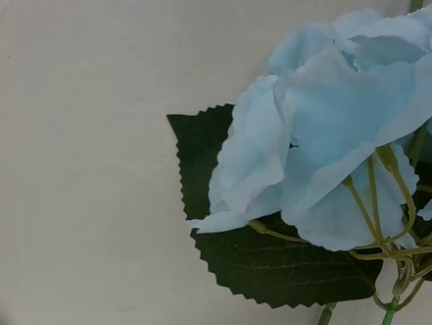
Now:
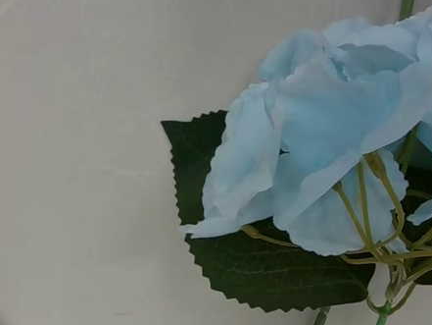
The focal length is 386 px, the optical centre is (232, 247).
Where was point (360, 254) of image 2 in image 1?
[369, 250]
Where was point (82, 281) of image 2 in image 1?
[87, 276]
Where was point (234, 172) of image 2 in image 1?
[242, 166]
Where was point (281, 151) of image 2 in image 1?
[290, 145]
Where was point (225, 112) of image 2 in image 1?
[232, 106]
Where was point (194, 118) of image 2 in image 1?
[200, 111]
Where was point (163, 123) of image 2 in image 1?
[168, 116]
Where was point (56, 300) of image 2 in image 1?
[60, 296]
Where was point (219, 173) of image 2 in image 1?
[226, 167]
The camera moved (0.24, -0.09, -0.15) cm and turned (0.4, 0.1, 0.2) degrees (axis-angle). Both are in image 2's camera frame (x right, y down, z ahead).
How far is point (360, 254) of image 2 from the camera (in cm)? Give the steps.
Same point in image 1: (369, 250)
Lens distortion: small
With the camera's turn undone = (369, 250) rotated by (-0.4, -0.1, -0.2) degrees = (368, 252)
Parallax in x = 368 - 360 = 8 px, too small to triangulate
Estimated depth ≈ 16.1 cm
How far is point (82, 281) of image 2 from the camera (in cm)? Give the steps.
Same point in image 1: (87, 276)
Lens distortion: small
With the camera's turn undone = (87, 276) rotated by (-0.4, -0.1, -0.2) degrees = (86, 279)
Parallax in x = 86 - 82 = 4 px, too small to triangulate
Estimated depth ≈ 20.6 cm
